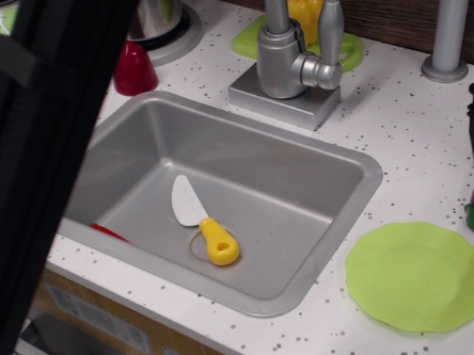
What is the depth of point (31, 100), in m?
0.158
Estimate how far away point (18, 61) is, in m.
0.161
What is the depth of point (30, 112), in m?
0.159
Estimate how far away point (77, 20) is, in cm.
15.7
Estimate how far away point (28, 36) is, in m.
0.159
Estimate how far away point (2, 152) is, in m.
0.164
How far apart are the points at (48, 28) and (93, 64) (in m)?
0.015
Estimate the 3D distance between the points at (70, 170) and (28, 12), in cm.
4.2
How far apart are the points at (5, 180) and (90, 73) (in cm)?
3.5
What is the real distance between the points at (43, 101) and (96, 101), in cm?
1.5
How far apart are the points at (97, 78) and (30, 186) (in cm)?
3.3
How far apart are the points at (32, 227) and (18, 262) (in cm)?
1.1
